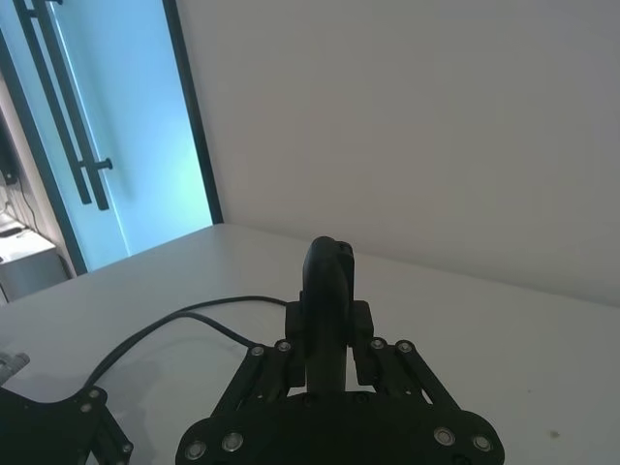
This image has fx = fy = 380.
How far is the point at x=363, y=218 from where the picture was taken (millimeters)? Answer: 570 millimeters
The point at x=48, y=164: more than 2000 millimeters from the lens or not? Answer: no
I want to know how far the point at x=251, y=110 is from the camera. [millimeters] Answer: 651 millimeters
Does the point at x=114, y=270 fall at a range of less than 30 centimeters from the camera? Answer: no
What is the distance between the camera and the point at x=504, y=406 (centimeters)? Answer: 28.6 centimeters
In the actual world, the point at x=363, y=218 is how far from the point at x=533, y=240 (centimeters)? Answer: 22.7 centimeters
